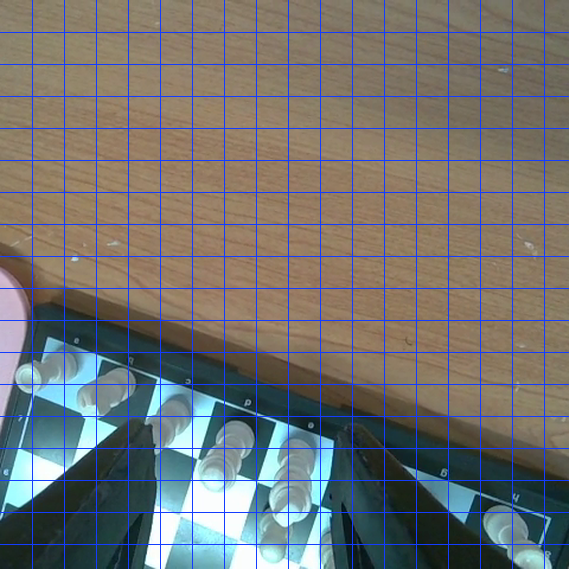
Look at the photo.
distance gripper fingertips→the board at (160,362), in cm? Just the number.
14.5
